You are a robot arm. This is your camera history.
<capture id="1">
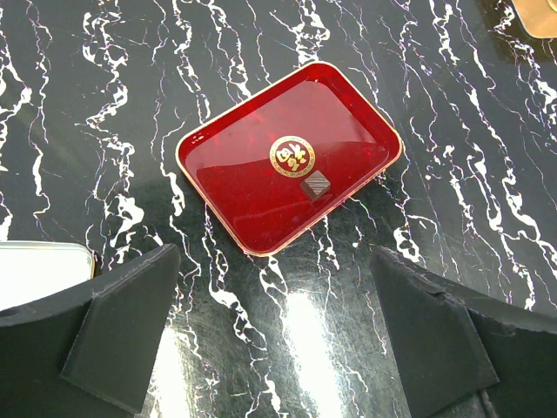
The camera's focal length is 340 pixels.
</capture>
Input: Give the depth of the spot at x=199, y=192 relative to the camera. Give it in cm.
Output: 38.6
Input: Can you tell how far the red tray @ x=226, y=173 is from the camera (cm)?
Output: 39.4
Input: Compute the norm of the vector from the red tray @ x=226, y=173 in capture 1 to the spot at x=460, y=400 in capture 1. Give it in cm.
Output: 34.2
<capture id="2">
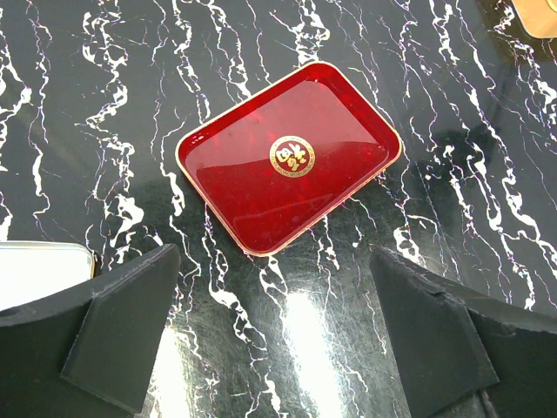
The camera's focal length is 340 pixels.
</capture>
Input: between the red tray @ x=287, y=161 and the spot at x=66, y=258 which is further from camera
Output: red tray @ x=287, y=161
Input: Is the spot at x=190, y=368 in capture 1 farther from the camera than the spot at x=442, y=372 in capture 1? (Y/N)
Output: Y.
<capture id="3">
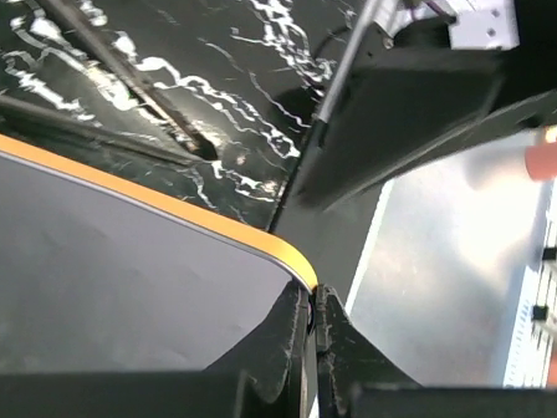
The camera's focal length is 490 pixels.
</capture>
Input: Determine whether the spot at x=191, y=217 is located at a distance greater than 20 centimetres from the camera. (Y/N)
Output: N.
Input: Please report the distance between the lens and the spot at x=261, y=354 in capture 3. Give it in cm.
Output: 8.8
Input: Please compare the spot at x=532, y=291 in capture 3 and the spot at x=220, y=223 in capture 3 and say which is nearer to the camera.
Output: spot at x=220, y=223 in capture 3
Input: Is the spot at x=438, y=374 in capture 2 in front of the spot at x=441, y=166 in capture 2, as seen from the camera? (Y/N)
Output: Y.
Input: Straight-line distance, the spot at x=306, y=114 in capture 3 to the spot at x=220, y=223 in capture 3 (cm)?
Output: 43.3
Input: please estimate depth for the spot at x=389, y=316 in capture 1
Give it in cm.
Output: 13.0
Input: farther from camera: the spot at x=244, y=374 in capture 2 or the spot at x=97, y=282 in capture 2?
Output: spot at x=244, y=374 in capture 2
